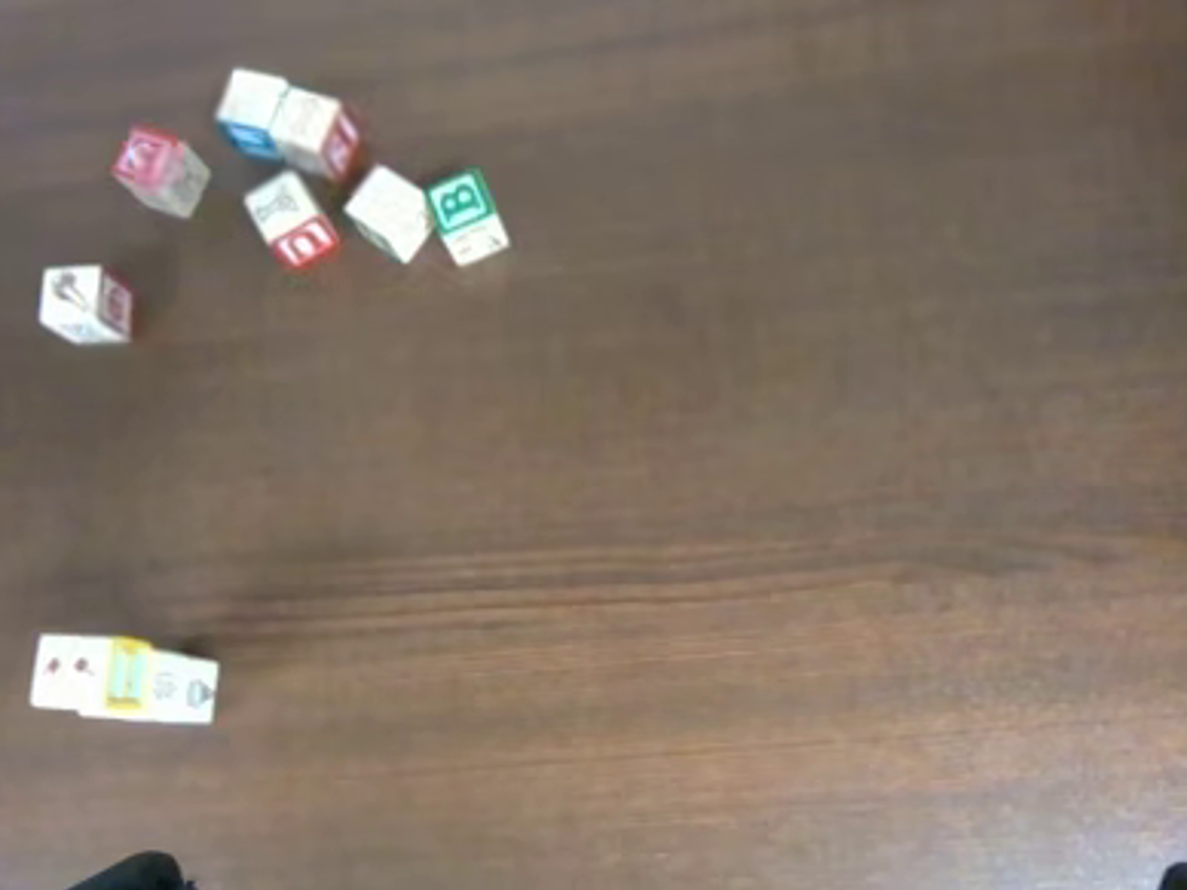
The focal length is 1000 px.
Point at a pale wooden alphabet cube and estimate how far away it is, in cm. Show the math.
Pixel: (84, 295)
Opposite edges: (87, 267), (87, 344)
Size in the image = 344 − 267 = 77 px
Actual size ≈ 3.9 cm
Distance from the camera = focal length × actual size ÷ size in the image = 1000 × 3.9 ÷ 77 = 50.6 cm
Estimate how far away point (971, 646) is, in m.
0.468
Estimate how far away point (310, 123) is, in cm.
51.4
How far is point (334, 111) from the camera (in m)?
0.514
